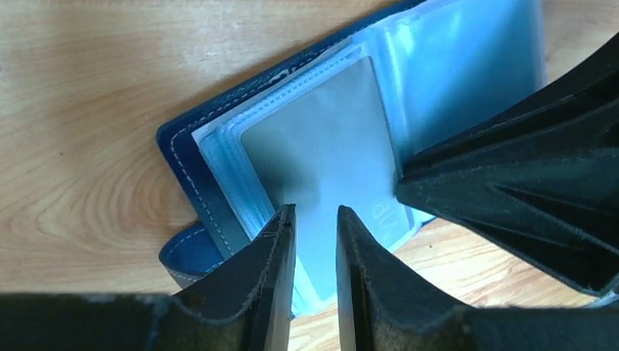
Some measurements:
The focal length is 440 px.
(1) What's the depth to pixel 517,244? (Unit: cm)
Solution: About 16.4 cm
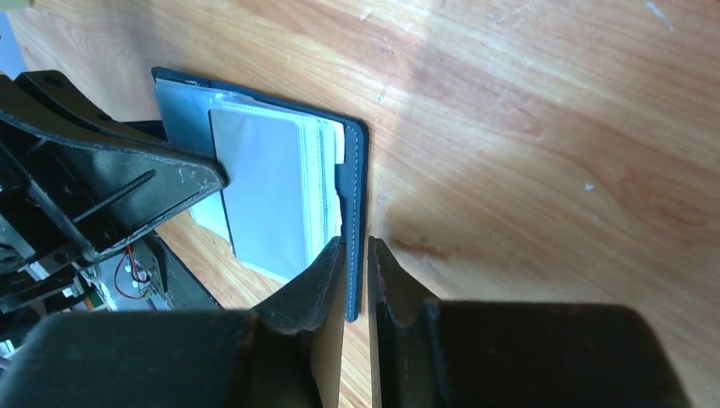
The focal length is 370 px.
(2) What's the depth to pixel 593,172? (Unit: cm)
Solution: About 9.1 cm
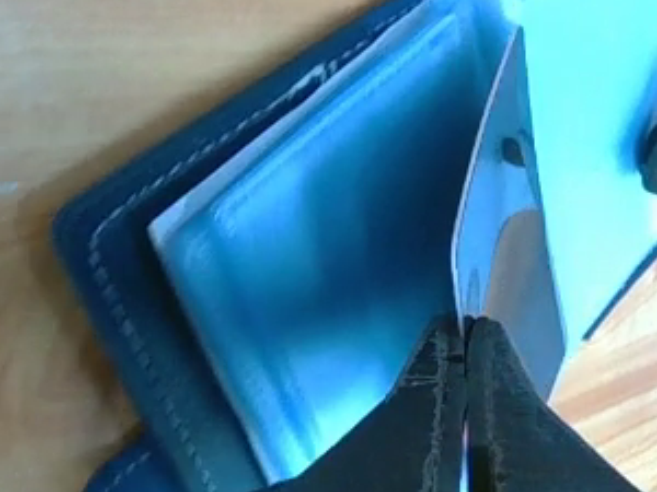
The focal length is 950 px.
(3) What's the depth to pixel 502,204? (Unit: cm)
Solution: About 16.8 cm
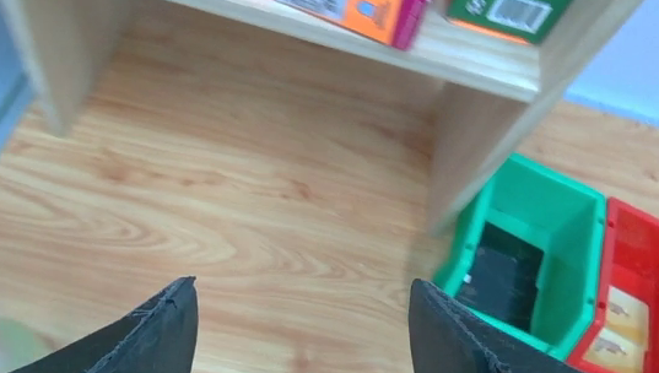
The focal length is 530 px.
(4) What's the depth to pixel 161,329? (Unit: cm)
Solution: About 10.5 cm
